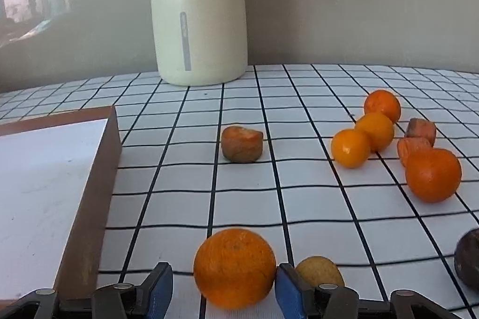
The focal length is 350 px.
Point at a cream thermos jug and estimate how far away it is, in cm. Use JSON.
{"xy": [198, 3], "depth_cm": 40.5}
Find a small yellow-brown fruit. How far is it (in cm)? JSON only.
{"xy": [319, 272], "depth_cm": 14.4}
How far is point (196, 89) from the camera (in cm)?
45.8
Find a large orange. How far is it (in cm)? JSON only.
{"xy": [234, 269], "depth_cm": 13.9}
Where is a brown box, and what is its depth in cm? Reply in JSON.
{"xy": [93, 210], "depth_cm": 19.7}
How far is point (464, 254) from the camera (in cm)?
15.6
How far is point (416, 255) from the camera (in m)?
0.185
